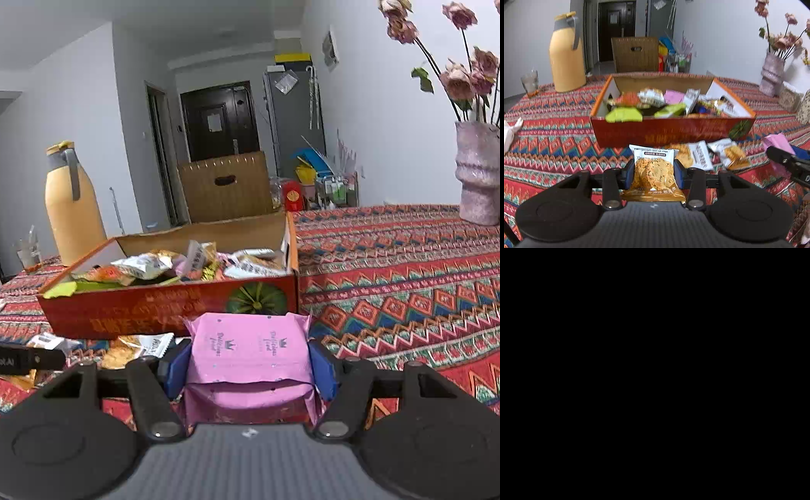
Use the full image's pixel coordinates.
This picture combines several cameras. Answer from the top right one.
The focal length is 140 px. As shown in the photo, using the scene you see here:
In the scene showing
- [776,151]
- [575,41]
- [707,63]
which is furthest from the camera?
[707,63]

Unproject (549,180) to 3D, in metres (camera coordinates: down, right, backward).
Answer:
(0.091, -0.180, -0.182)

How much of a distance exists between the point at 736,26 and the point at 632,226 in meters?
1.422

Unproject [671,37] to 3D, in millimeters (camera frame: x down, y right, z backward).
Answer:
(-1902, 345, -2580)

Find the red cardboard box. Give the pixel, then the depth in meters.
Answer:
(672, 132), 0.244 meters

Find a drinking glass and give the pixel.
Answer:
(530, 83)

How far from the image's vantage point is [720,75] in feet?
4.210

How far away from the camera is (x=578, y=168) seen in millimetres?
213

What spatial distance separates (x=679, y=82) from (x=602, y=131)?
295mm

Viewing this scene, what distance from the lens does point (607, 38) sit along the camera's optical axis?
148.34 inches

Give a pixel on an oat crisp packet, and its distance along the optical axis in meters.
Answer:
(653, 168), 0.138 meters

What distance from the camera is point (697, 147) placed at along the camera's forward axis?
0.824 feet

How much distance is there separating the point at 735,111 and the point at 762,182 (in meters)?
0.187

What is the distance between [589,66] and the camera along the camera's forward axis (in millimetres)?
3355

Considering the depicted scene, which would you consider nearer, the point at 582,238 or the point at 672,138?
the point at 582,238

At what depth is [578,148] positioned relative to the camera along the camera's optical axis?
0.250m

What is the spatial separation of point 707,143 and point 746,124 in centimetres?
9.6

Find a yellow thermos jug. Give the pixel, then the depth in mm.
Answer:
[566,55], 389 mm

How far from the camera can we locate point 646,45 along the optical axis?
104.2 centimetres

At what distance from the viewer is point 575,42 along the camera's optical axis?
0.370 metres

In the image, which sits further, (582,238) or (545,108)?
(545,108)
